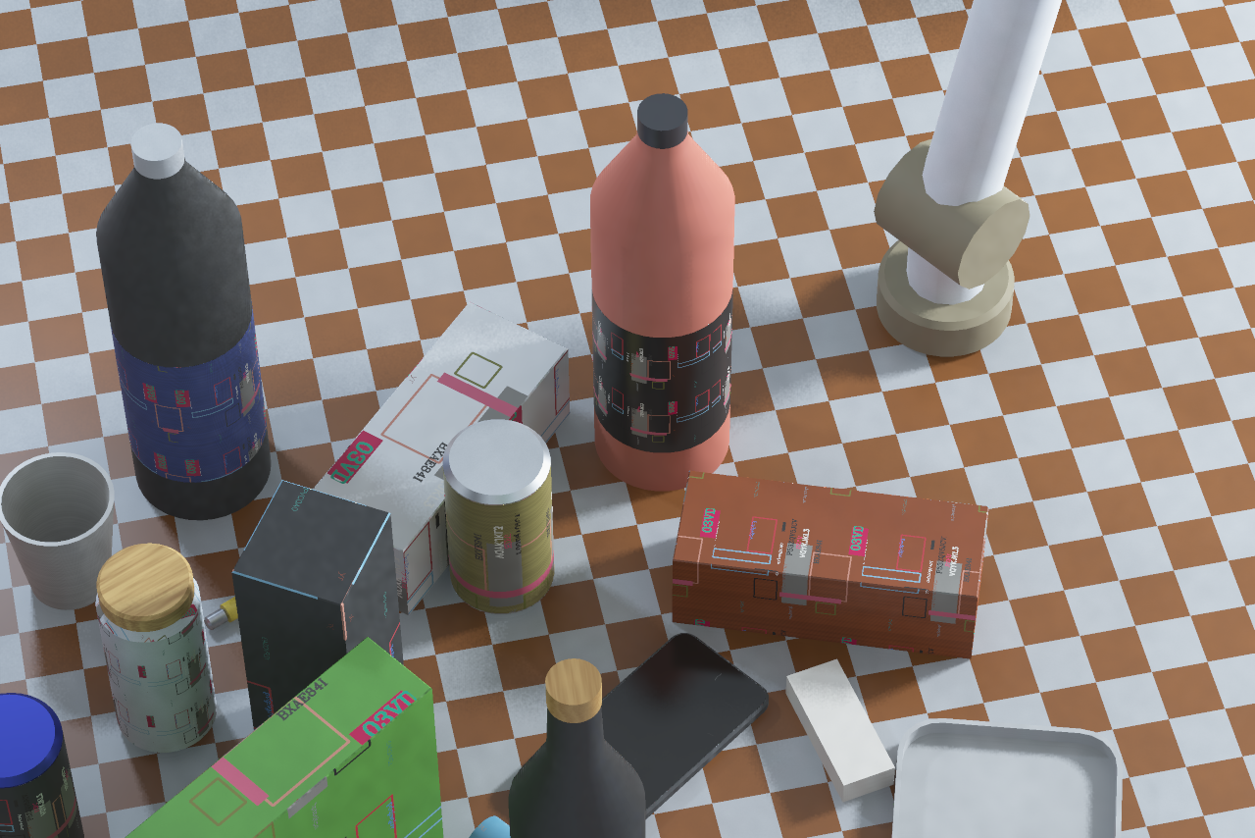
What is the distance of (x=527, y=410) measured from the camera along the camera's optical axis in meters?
2.561

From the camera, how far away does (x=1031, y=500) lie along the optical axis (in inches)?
101.71

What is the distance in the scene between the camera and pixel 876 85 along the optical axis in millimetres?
2810

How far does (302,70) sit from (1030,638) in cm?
68.6

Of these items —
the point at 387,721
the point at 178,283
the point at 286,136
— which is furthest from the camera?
the point at 286,136

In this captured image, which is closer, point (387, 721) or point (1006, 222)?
point (387, 721)

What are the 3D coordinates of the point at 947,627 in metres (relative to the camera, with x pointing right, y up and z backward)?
(0.198, -0.129, -2.483)

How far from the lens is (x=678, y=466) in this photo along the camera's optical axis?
2.572m

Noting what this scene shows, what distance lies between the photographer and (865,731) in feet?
8.042

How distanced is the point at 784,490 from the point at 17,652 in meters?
0.491

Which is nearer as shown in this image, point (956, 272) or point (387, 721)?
point (387, 721)

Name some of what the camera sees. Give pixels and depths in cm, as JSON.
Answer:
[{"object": "jar", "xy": [156, 648], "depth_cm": 237.4}, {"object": "bottle", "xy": [662, 303], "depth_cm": 244.3}]

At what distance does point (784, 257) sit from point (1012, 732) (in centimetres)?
41.3

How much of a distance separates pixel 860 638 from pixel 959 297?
0.263 meters

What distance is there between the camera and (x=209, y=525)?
101.38 inches

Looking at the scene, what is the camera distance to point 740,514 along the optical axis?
249.5cm

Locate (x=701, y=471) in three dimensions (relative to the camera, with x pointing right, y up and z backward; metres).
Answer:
(0.048, -0.034, -2.587)

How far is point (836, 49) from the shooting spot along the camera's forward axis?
111.51 inches
